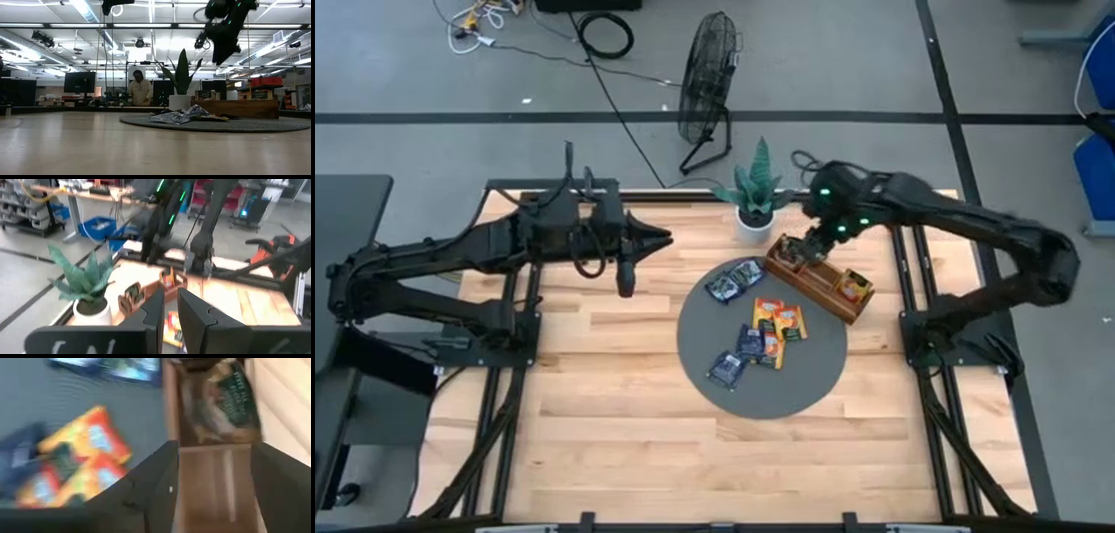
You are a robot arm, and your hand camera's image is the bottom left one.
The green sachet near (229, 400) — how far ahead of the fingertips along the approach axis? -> Approx. 10.0 cm.
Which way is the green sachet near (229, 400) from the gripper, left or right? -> Right, judging by the image.
